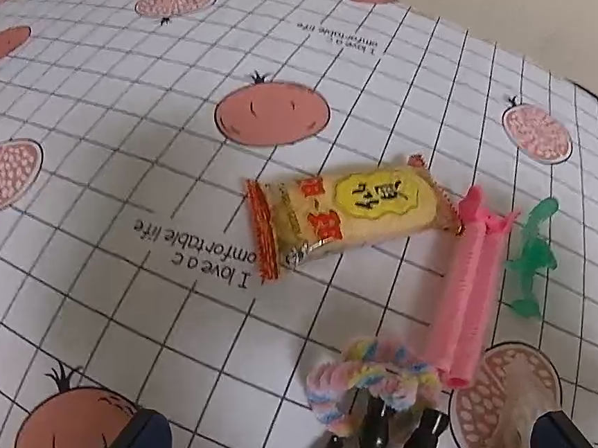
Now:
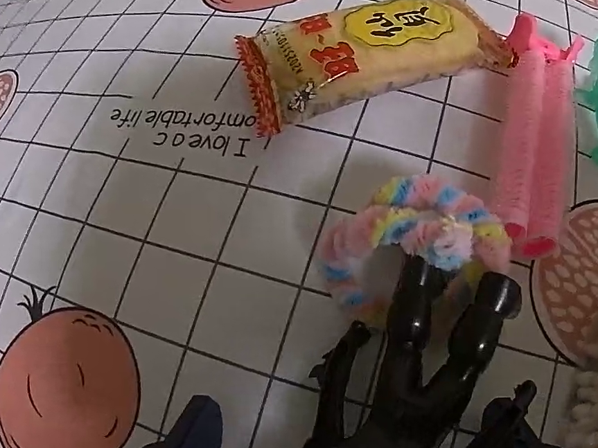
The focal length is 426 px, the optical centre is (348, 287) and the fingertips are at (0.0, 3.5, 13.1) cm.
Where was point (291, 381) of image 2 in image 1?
out of view
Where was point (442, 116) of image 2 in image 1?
[398, 270]
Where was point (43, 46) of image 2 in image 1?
[68, 127]
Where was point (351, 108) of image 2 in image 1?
[331, 258]
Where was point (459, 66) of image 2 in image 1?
[418, 230]
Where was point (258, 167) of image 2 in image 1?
[256, 299]
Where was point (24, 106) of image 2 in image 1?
[50, 188]
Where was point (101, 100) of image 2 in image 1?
[125, 206]
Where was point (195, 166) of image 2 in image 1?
[205, 289]
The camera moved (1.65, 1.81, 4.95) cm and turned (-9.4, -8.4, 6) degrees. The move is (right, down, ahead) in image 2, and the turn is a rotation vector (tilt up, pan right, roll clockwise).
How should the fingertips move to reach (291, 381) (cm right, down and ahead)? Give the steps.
Same point in image 1: out of view, so can't triangulate
Depth ≈ 12.0 cm
Right of the camera = (x - centre x) · depth / focal length = (291 - 348) · 12.0 / 426 = -1.6 cm
Down from the camera = (y - centre y) · depth / focal length = (381 - 287) · 12.0 / 426 = 2.6 cm
From the fingertips = (right, down, depth) - fingertips = (-1.6, 2.6, 12.0) - (0.0, 3.5, 13.1) = (-1.6, -0.9, -1.1) cm
Would closing now pinch that exact spot? yes
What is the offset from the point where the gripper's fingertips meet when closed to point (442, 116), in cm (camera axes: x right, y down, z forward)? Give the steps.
Same point in image 1: (398, 270)
Lens distortion: too large to triangulate
Depth ≈ 14.5 cm
Right of the camera ≈ 3.5 cm
Down from the camera ≈ -6.3 cm
From the fingertips = (right, down, depth) - fingertips = (3.5, -6.3, 14.5) - (0.0, 3.5, 13.1) = (3.5, -9.8, 1.4) cm
Would closing now pinch that exact spot? no
